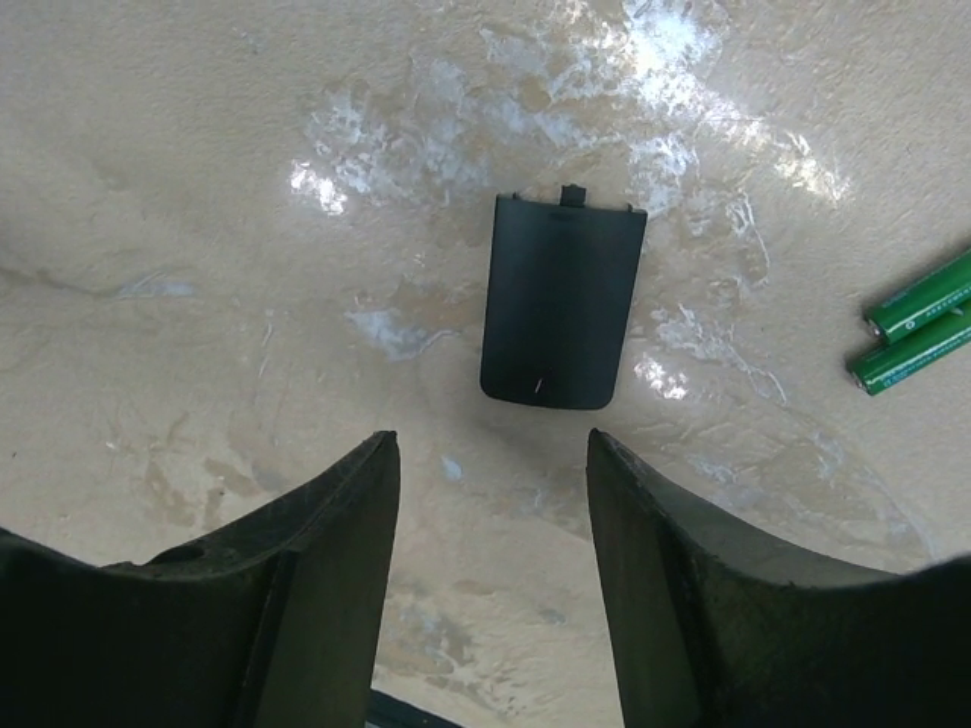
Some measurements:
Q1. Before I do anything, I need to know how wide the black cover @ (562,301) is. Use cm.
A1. Approximately 3.8 centimeters.

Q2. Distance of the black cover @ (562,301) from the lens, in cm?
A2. The camera is 15.8 centimeters from the black cover @ (562,301).

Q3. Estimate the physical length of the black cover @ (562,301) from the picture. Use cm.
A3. It measures roughly 6.0 centimeters.

